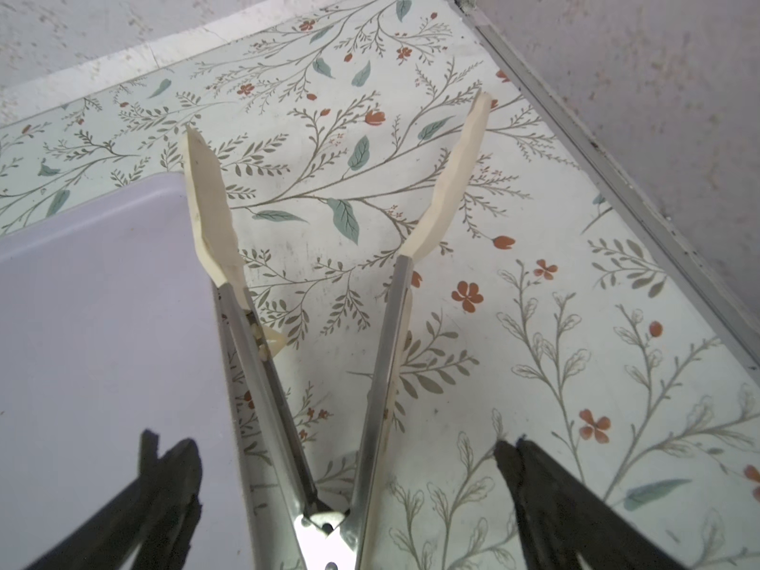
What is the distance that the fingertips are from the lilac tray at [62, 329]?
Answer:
224 mm
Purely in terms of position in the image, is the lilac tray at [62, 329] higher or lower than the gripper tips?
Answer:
higher
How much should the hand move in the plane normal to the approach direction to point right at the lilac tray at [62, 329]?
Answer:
left by 191 mm, down by 34 mm
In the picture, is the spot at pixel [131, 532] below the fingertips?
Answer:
yes
